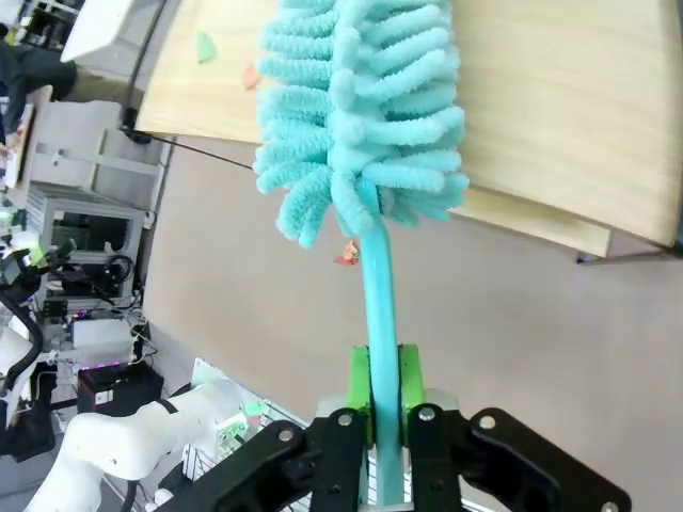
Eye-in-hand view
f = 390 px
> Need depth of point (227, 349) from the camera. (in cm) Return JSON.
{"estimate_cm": 68.2}
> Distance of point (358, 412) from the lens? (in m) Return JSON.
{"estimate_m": 0.114}
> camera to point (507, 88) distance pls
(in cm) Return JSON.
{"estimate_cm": 15.1}
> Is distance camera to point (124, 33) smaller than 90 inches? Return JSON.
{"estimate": true}
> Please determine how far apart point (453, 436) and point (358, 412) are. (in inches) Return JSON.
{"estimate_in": 1.2}
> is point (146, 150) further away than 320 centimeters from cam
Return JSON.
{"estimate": false}
